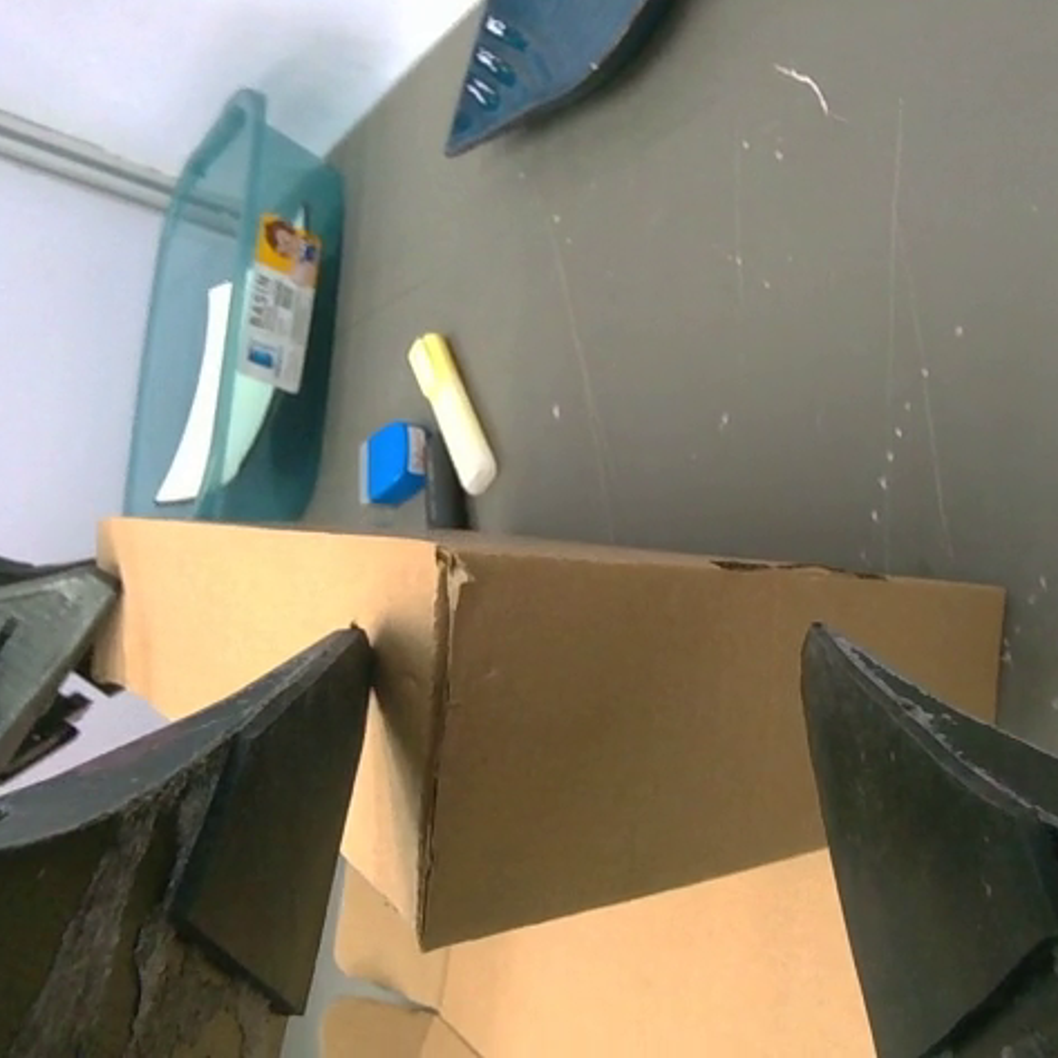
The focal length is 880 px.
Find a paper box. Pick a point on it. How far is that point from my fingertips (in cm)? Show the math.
Where the fingertips would meet: pixel (590, 648), depth ≈ 14.9 cm
Paper box: pixel (584, 743), depth ≈ 14.7 cm
Forward = object depth - fingertip depth = 14.7 - 14.9 = -0.2 cm
Right of the fingertips ≈ -0.1 cm
Down from the fingertips ≈ 1.6 cm
Straight-line distance = √(forward² + right² + down²) = √((-0.2)² + (-0.1)² + 1.6²) = 1.6 cm
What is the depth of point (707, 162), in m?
0.374
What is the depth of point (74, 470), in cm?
78.2
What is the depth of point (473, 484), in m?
0.461
